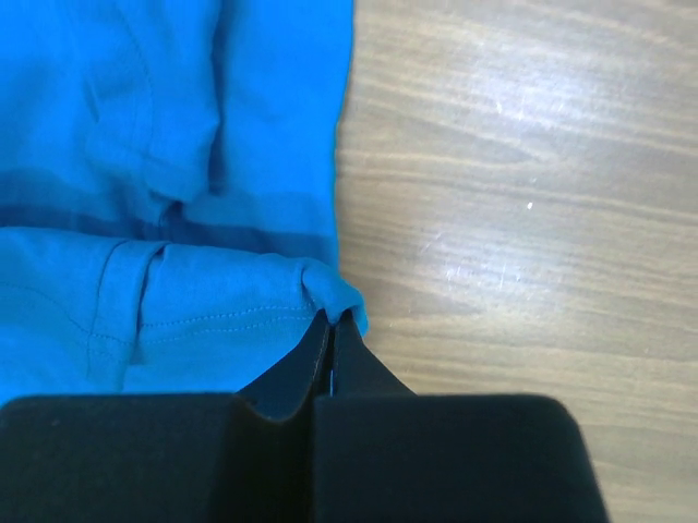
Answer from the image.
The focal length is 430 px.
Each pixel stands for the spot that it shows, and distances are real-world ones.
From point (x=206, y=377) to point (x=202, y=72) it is 12 cm.
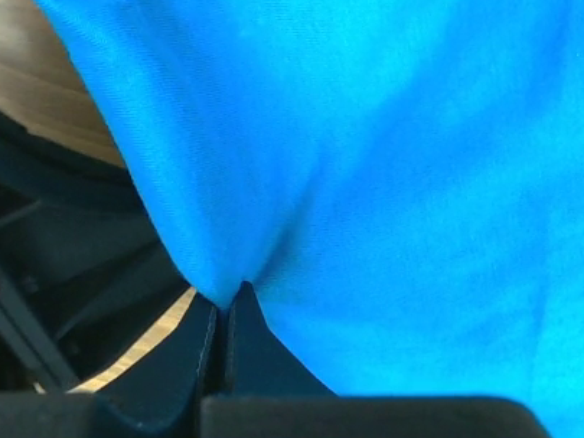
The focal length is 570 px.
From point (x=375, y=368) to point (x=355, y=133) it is 9 cm.
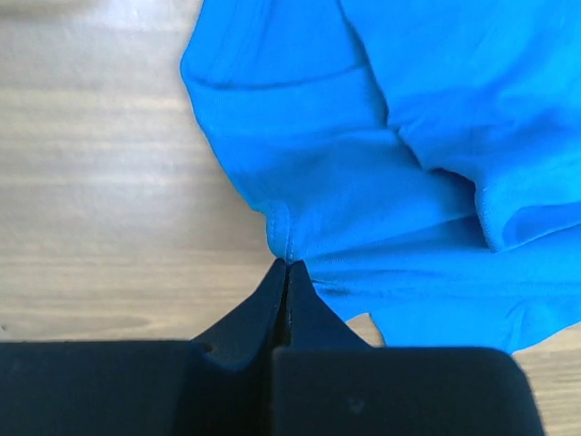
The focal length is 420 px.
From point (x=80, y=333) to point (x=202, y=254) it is 8 cm.
